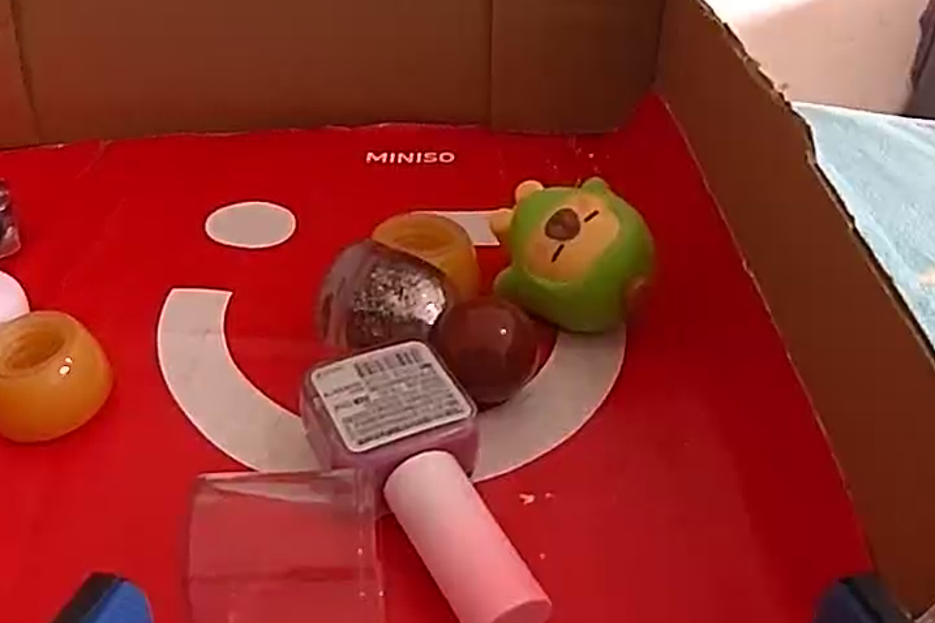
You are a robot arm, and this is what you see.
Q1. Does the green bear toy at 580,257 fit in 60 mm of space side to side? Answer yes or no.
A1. yes

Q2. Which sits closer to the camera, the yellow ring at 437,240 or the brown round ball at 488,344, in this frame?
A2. brown round ball

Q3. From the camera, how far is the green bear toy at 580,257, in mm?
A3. 212

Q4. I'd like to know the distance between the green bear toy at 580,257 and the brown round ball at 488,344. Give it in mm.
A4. 39

